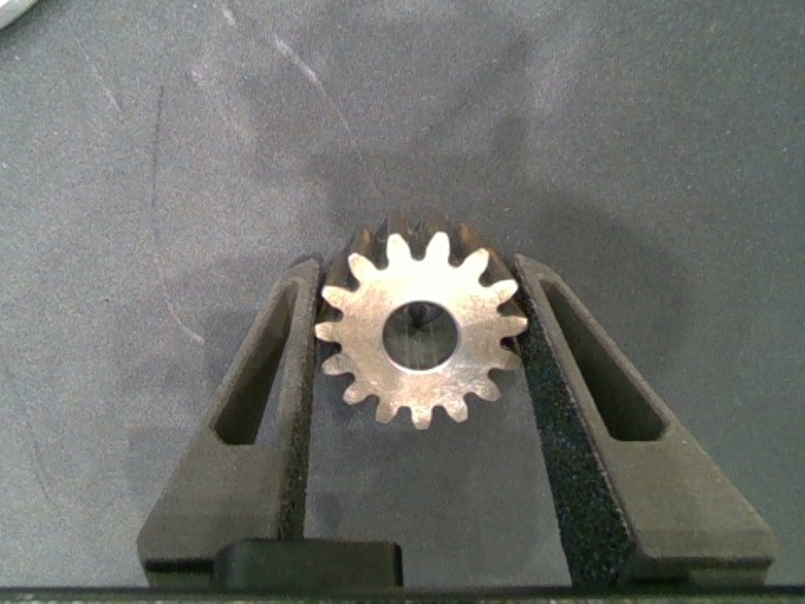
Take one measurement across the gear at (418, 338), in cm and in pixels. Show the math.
True span ≈ 3.7 cm
Opposite edges: (406, 406), (438, 232)
Apparent span = sqrt((438 - 406)^2 + (406 - 232)^2) = 177 px
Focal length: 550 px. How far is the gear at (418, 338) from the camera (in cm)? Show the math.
Distance = focal length * true span / apparent span = 550 * 3.7 / 177 = 11.5 cm
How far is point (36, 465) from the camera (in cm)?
16.0
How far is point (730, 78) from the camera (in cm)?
11.3
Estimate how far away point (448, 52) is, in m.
0.115
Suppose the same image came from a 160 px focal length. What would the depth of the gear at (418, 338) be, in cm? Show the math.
Distance = focal length * true span / apparent span = 160 * 3.7 / 177 = 3.3 cm
